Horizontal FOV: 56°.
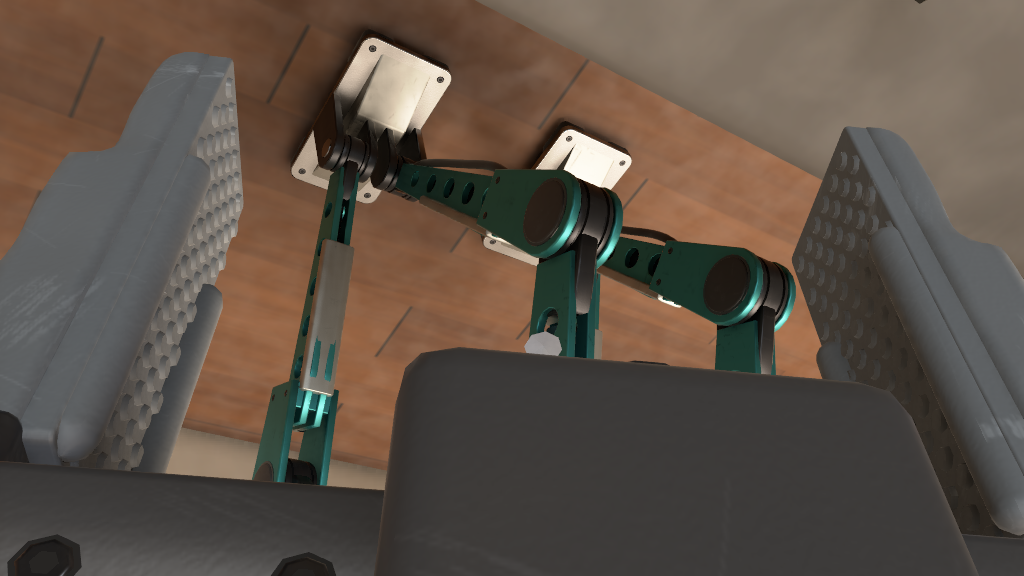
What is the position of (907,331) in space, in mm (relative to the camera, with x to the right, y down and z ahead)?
(49, 5, 120)

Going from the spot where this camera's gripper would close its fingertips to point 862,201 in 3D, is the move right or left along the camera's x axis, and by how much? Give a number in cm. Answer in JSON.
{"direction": "right", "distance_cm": 4.9}

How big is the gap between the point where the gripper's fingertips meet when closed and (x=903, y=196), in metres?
0.057

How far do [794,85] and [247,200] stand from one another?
0.952 metres

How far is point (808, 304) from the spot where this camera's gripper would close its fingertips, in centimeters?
5.1

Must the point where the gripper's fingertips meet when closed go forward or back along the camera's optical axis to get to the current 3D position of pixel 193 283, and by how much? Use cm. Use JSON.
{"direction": "back", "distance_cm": 2.5}

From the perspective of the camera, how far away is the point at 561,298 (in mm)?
729

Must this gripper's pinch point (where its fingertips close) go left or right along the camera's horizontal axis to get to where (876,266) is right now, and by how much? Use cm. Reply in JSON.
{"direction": "right", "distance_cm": 4.6}

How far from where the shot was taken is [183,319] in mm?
127

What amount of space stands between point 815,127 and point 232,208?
0.869ft

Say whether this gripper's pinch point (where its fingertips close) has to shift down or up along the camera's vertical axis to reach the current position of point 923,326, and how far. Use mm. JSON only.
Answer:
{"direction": "down", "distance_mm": 25}

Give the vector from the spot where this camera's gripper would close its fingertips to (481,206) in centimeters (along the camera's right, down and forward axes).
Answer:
(-3.2, -5.5, 72.8)

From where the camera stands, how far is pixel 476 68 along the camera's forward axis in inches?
44.61

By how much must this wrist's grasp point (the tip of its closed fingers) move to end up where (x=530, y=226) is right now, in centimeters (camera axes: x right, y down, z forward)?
(1.1, -2.9, 60.9)

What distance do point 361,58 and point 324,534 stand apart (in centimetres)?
104.4

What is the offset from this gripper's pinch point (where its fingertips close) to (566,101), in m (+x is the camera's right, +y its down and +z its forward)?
(0.064, -0.212, 1.034)

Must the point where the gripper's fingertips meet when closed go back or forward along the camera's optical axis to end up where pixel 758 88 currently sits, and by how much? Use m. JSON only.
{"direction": "forward", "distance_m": 0.183}

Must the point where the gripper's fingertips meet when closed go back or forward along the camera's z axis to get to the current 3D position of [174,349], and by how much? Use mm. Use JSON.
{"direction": "back", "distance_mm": 32}

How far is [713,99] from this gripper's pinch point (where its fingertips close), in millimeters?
201

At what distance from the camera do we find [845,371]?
5.54 inches
